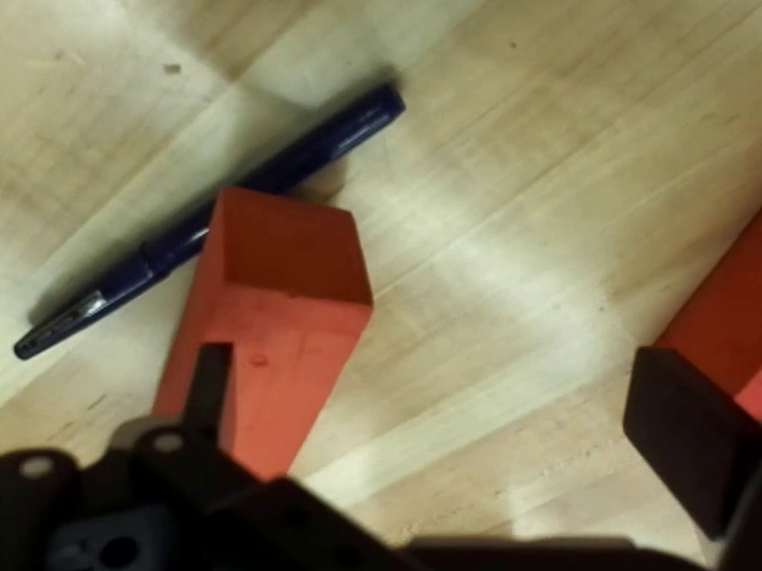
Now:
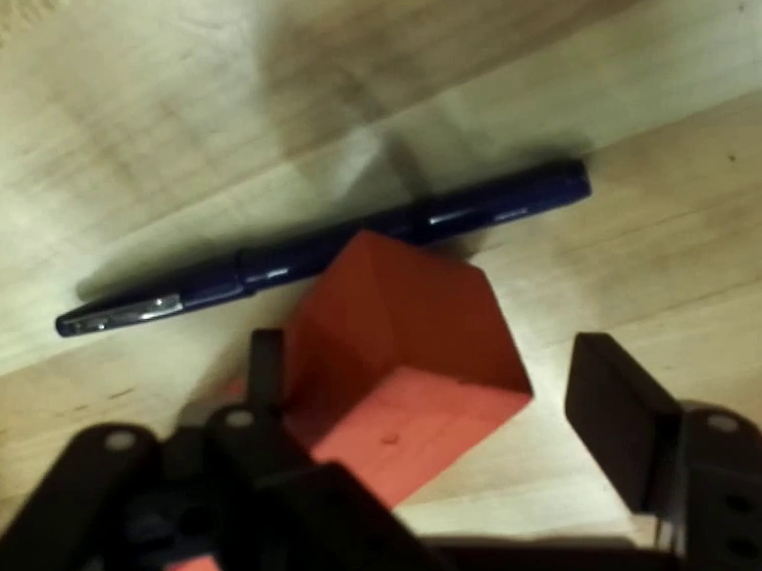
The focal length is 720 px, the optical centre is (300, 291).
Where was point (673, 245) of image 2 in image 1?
[499, 134]
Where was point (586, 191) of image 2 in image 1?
[401, 108]
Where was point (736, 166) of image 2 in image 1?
[521, 51]
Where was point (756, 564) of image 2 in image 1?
on the gripper
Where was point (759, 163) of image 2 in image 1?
[538, 43]
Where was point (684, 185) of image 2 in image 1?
[485, 80]
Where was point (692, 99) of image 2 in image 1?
[460, 6]
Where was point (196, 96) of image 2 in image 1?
[62, 121]
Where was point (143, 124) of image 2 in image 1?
[28, 157]
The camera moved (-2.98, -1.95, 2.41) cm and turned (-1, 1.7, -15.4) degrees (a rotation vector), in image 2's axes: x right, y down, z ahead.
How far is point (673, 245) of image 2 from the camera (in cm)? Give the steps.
In image 1: (499, 134)
Lens distortion: small
Without the rotation = (499, 134) rotated by (1, -1.7, 15.4) degrees = (513, 178)
Disparity in x = 513 - 673 = -160 px
Pixels from centre = 513 - 300 = 213 px
Depth = (focal length * move right - pixels from centre * move ahead) / disparity = (720 * (-2.98) - 213 * 2.41) / (-160) = (-2145.6 - 513.33) / (-160) = -2658.93 / (-160) = 16.6 cm
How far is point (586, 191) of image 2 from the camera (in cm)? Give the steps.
In image 1: (401, 108)
Lens distortion: small
Without the rotation = (401, 108) rotated by (1, -1.7, 15.4) degrees = (426, 126)
Disparity in x = 426 - 586 = -160 px
Pixels from centre = 426 - 300 = 126 px
Depth = (focal length * move right - pixels from centre * move ahead) / disparity = (720 * (-2.98) - 126 * 2.41) / (-160) = (-2145.6 - 303.66) / (-160) = -2449.26 / (-160) = 15.3 cm
